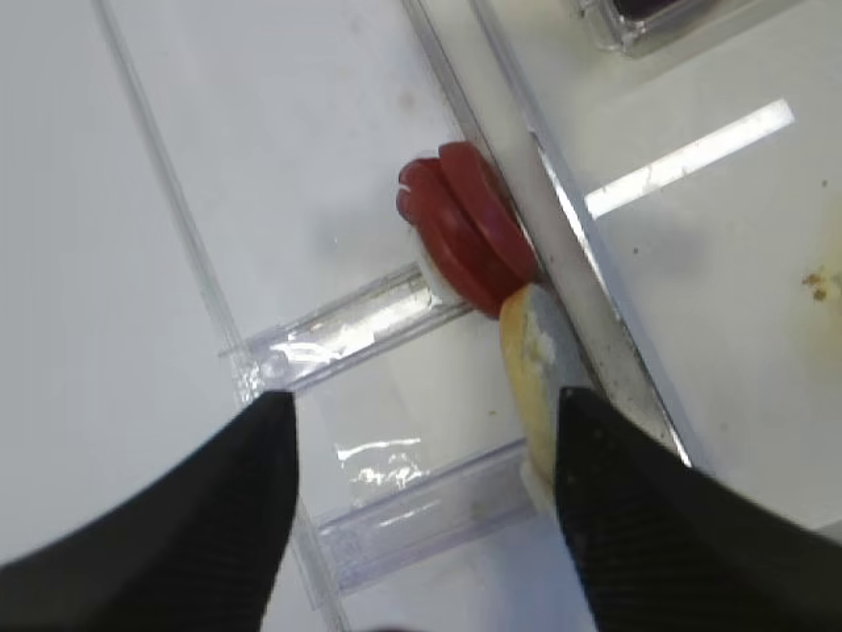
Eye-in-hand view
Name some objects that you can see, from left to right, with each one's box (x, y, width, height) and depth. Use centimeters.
- clear plastic tray: [97, 0, 438, 629]; 36.0 cm
- clear plastic tray: [476, 0, 366, 531]; 30.1 cm

